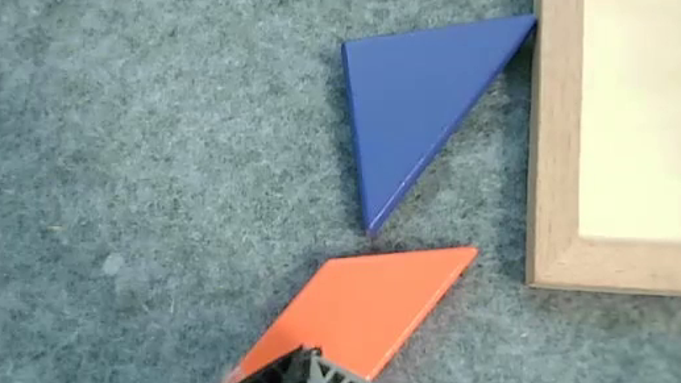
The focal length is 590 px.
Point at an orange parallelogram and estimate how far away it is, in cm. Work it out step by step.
Location: (366, 308)
Edge pixels: (302, 289), (387, 361)
Apparent span = √((387 - 302)² + (361 - 289)²) = 111 px
Real span ≈ 2.5 cm
Depth = focal length · real span / apparent span = 590 · 2.5 / 111 = 13.3 cm
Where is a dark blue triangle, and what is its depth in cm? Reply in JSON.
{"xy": [414, 95], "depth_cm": 13.9}
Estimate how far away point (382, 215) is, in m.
0.136
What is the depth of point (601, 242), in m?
0.131
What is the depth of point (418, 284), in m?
0.131
